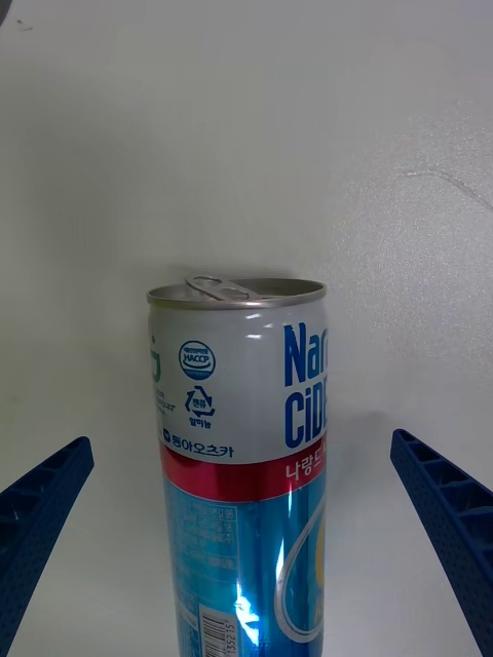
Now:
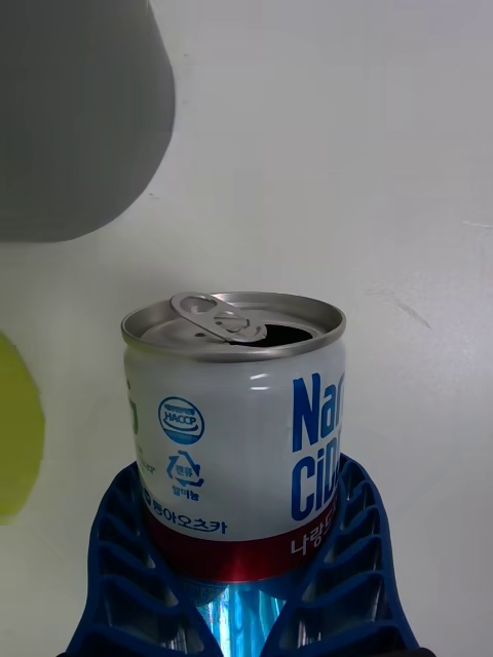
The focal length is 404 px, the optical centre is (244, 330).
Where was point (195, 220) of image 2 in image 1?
[111, 62]
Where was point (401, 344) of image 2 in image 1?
[452, 247]
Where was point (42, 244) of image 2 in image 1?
out of view
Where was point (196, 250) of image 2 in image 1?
[119, 117]
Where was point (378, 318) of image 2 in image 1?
[417, 208]
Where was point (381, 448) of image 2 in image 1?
[419, 402]
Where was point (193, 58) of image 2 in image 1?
out of view
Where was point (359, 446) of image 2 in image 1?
[388, 401]
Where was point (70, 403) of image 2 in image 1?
out of view
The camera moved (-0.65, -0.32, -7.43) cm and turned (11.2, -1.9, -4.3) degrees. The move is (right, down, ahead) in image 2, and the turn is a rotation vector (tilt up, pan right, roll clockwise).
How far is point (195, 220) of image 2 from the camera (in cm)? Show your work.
Match in image 1: (111, 62)
Lens distortion: small
Without the rotation = (111, 62) rotated by (-11.2, 1.9, 4.3) degrees = (154, 158)
Parallax in y = 158 - 220 = -62 px
Pixels from centre = 158 - 330 = -172 px
Depth = (focal length * move down - pixels from centre * move ahead) / parallax = (404 * (-0.32) - (-172) * (-7.43)) / (-62) = (-129.28 - 1277.96) / (-62) = -1407.24 / (-62) = 22.7 cm
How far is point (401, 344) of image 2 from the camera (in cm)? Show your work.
Match in image 1: (452, 247)
Lens distortion: small
Without the rotation = (452, 247) rotated by (-11.2, 1.9, 4.3) degrees = (468, 343)
Parallax in x = 468 - 401 = 67 px
Pixels from centre = 468 - 244 = 224 px
Depth = (focal length * move right - pixels from centre * move ahead) / parallax = (404 * (-0.65) - 224 * (-7.43)) / 67 = (-262.6 - (-1664.32)) / 67 = 1401.72 / 67 = 20.9 cm
